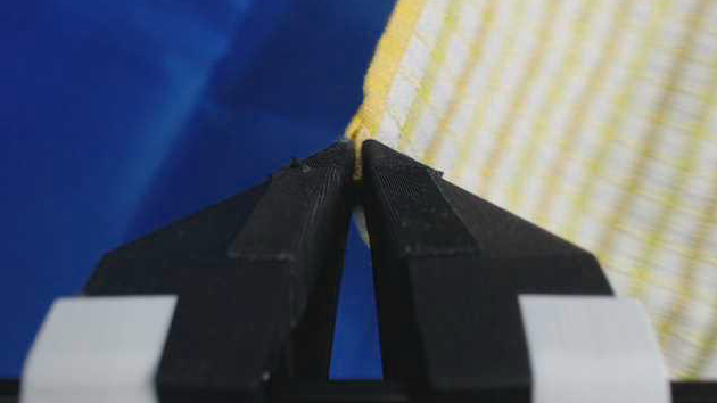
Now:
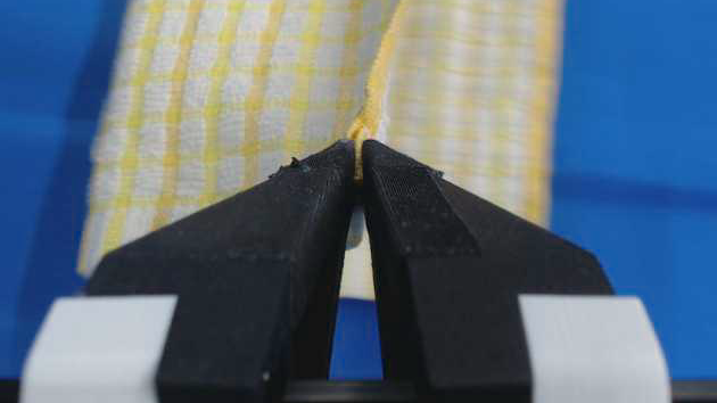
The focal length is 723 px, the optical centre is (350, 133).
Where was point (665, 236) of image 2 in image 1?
out of view
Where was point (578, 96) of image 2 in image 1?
out of view
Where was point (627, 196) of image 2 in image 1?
out of view
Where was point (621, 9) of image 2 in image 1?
out of view
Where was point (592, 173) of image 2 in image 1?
out of view
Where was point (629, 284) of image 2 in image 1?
out of view
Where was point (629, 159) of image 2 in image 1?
out of view
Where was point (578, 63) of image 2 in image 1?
out of view
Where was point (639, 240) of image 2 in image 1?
out of view
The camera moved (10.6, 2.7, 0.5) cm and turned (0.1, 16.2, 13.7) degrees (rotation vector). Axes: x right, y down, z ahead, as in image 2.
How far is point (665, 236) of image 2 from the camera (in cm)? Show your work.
In image 1: out of view, so can't triangulate
Estimated depth ≈ 25.8 cm
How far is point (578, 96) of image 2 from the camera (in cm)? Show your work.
In image 1: out of view, so can't triangulate
Estimated depth ≈ 27.1 cm
